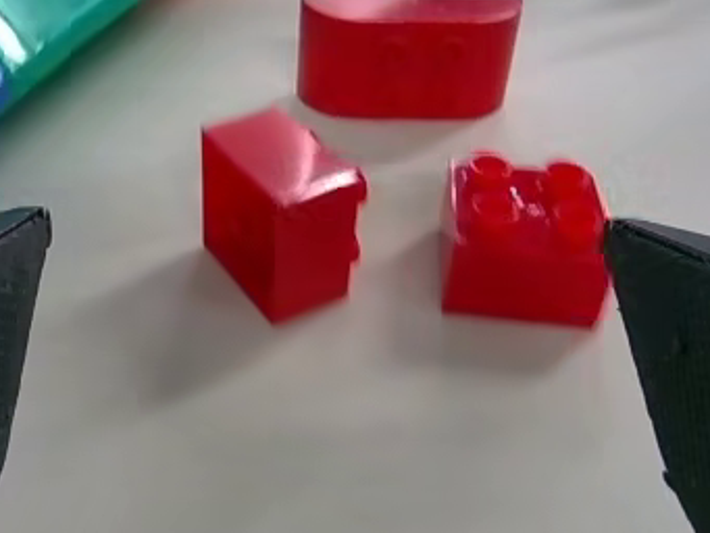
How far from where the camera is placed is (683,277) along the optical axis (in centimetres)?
8.8

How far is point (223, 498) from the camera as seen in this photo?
0.14m

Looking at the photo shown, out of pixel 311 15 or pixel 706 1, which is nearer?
pixel 311 15

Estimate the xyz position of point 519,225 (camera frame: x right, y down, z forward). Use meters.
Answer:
(0.033, -0.009, 0.170)

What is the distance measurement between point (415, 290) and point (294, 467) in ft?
0.17

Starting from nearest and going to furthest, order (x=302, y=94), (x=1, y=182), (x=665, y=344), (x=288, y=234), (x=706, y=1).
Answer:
(x=665, y=344)
(x=288, y=234)
(x=1, y=182)
(x=302, y=94)
(x=706, y=1)

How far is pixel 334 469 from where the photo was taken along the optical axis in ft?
0.47

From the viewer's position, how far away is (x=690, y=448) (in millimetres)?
87

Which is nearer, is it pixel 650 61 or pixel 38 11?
pixel 38 11

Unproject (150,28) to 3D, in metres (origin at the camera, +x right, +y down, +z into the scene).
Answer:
(-0.071, -0.083, 0.274)

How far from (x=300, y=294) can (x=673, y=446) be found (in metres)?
0.09

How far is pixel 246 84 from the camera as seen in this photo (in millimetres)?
248

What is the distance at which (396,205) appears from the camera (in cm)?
20.5

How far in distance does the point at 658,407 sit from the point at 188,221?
0.414 ft

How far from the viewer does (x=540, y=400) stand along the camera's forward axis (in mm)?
160

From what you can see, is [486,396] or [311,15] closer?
[486,396]

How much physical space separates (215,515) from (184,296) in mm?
54

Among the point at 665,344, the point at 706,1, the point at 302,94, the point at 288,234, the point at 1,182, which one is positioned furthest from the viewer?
the point at 706,1

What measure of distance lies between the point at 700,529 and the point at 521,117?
17.1 centimetres

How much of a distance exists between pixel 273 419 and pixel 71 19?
12.5 cm

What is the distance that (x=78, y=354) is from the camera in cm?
15.8

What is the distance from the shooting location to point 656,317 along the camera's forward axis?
0.09 m

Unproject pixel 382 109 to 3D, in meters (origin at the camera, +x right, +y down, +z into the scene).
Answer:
(0.007, -0.046, 0.235)
